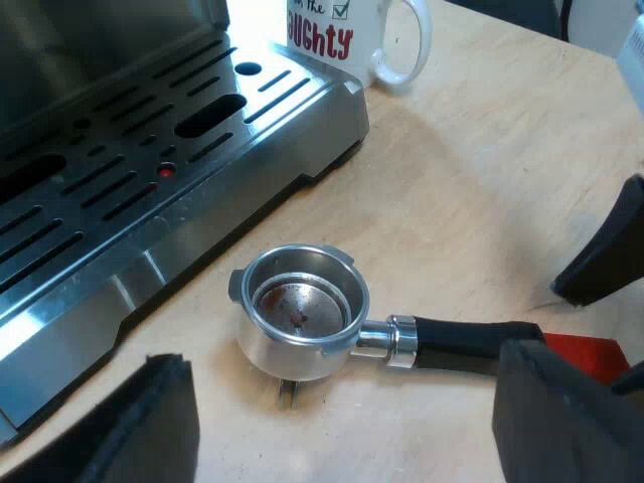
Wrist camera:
Tell me how far into the scene the spot at (565, 317) sits, measured from the camera. Answer in metres. Roughly is fine. Return JSON.
=> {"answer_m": 0.36}
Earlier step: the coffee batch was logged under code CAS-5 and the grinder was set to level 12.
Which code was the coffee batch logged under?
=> The coffee batch was logged under code CAS-5.
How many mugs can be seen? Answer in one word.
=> One
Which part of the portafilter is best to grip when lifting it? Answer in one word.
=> Handle
Need the closer of the pale wooden table at (483, 181) and the espresso machine at (150, 151) to the camera. Return JSON.
=> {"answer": "espresso machine"}
checking depth order, the white mug at (351, 35) or the spot at (21, 316) nearer the camera? Return JSON.
=> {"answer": "spot at (21, 316)"}
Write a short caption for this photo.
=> A portafilter lies on a wooden surface beside a metal drip tray.
